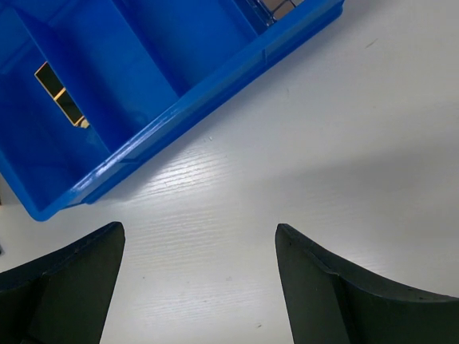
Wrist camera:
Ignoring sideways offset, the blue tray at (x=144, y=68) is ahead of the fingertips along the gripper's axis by 231 mm.
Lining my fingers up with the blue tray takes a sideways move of 67 mm left.
